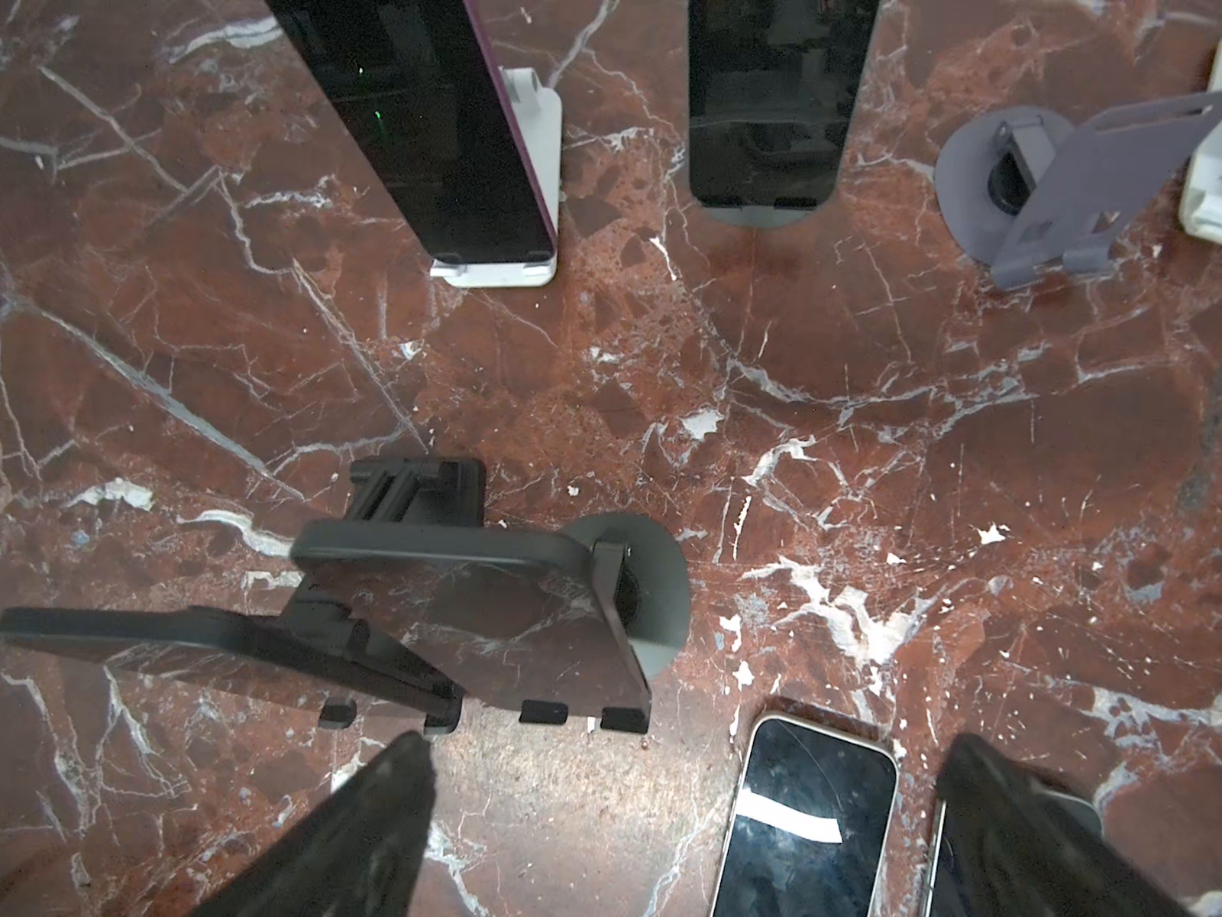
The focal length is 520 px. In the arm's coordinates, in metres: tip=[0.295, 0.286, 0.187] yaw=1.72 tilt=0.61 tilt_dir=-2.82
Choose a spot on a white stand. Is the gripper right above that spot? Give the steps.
White stand: at (535, 103)
Spot straight below the gripper: (714, 612)
Gap right in the image: about -0.097 m
Gap up in the image: about 0.262 m
Image right, in the arm's axes = (cos(yaw), sin(yaw)) = (cos(1.72), sin(1.72)) = (-0.149, 0.989)
Image up, in the arm's axes = (-sin(yaw), cos(yaw)) = (-0.989, -0.149)
Move = gap right * image right + gap up * image up = -0.097 * (-0.149, 0.989) + 0.262 * (-0.989, -0.149) = (-0.245, -0.135) m
Target = tip + move = (0.295, 0.286) + (-0.245, -0.135) = (0.050, 0.151) m
Distance to move = sqrt((-0.245)^2 + (-0.135)^2) = 0.280 m
Lined up (within 0.02 m)? 0.280 >= 0.02, so no
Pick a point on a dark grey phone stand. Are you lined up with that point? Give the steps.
Dark grey phone stand: at (1044, 189)
Spot straight below the gripper: (714, 612)
Gap right in the image: about 0.146 m
Gap up in the image: about 0.174 m
Image right, in the arm's axes = (cos(yaw), sin(yaw)) = (cos(1.72), sin(1.72)) = (-0.149, 0.989)
Image up, in the arm's axes = (-sin(yaw), cos(yaw)) = (-0.989, -0.149)
Move = gap right * image right + gap up * image up = 0.146 * (-0.149, 0.989) + 0.174 * (-0.989, -0.149) = (-0.194, 0.118) m
Target = tip + move = (0.295, 0.286) + (-0.194, 0.118) = (0.101, 0.404) m
Distance to move = sqrt((-0.194)^2 + 0.118^2) = 0.227 m
Lined up (within 0.02 m)? 0.227 >= 0.02, so no
